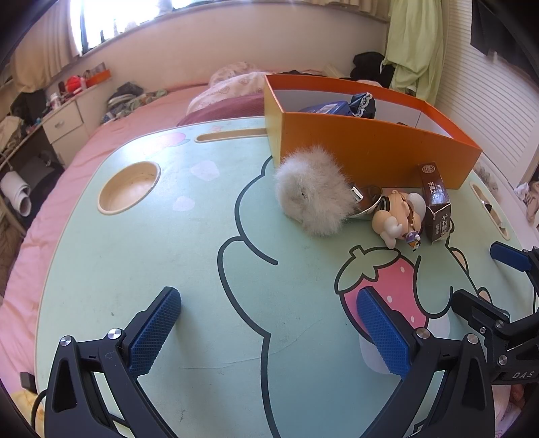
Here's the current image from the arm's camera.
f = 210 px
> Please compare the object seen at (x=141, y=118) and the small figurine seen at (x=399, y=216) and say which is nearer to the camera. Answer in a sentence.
The small figurine sits closer.
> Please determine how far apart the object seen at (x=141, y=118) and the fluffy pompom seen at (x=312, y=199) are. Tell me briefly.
roughly 104.9 cm
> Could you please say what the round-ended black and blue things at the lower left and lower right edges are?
Gripper fingers
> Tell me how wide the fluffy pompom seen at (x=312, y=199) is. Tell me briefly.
4.7 cm wide.
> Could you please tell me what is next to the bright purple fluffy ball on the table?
The fluffy ball is actually whitish rather than purple, and it sits beside an orange box.
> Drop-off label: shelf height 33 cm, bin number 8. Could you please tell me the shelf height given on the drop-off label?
33 cm
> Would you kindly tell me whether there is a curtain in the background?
Yes, there is.
